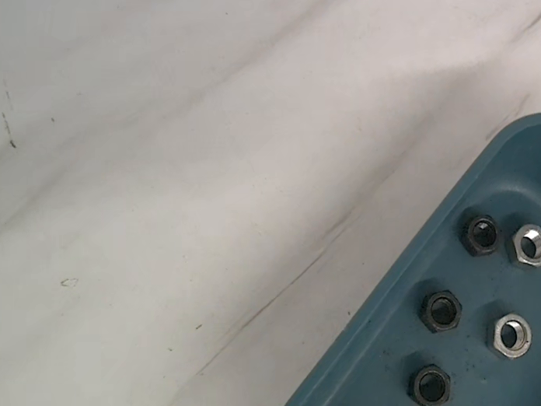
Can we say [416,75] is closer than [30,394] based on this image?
No

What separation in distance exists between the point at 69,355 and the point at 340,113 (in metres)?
0.177

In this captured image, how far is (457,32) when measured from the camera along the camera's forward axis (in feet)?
1.082

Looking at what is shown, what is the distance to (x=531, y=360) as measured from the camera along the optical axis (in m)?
0.273

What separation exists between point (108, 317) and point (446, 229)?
0.580ft

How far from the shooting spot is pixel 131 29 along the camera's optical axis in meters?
0.321

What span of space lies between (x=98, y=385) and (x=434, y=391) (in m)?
0.163

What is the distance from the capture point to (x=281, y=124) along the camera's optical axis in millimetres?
310

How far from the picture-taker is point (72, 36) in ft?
1.046

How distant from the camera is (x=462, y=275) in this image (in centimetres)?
28.6

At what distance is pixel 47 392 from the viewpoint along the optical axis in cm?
27.3

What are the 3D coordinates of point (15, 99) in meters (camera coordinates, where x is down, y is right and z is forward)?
(-0.041, -0.110, 0.309)

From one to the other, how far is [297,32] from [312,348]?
166 mm

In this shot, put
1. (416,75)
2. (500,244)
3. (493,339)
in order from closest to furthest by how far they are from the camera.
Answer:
(493,339)
(500,244)
(416,75)

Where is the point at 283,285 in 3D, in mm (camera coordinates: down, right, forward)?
(41, 7, 287)

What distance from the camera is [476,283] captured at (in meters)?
0.285

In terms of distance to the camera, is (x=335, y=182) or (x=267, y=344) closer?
(x=267, y=344)

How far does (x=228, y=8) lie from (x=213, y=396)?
7.63 inches

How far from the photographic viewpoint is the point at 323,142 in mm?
308

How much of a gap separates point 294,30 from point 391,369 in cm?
18.6

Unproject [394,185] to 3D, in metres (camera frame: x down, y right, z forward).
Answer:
(-0.010, 0.071, 0.303)

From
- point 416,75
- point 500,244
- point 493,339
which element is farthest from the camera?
point 416,75

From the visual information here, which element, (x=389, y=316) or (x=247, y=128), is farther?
(x=247, y=128)
